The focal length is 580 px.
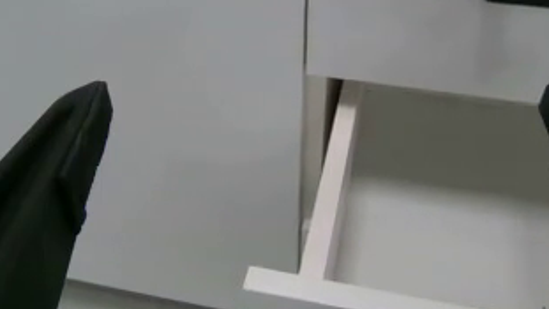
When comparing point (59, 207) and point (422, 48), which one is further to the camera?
point (422, 48)

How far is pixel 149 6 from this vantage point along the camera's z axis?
1.642 feet

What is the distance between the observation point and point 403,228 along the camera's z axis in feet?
1.989

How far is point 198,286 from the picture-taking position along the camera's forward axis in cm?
76.8

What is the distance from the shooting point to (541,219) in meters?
0.611

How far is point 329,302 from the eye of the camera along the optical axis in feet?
1.173

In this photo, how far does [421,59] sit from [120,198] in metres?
0.389

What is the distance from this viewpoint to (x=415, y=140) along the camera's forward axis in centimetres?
69.0

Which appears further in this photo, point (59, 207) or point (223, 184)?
point (223, 184)

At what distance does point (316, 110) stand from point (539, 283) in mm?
276

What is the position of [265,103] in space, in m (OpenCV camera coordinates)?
(-0.008, -0.048, 0.543)

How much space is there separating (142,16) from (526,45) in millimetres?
325

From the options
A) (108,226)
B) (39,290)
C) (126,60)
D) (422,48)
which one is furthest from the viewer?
(108,226)

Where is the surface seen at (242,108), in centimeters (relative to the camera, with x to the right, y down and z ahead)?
(-3.0, -4.4, 55.5)

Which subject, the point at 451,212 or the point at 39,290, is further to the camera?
the point at 451,212

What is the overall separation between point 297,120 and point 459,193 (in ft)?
0.712

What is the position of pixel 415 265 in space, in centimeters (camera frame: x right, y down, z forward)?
(14.1, 11.1, 57.4)

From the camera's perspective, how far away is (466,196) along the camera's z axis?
633 millimetres

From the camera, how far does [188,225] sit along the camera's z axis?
0.689 meters

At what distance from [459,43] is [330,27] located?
0.346ft

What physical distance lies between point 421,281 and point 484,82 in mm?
206

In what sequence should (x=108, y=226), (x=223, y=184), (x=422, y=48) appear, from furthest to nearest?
(x=108, y=226) → (x=223, y=184) → (x=422, y=48)

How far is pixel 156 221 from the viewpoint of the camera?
69.7 centimetres
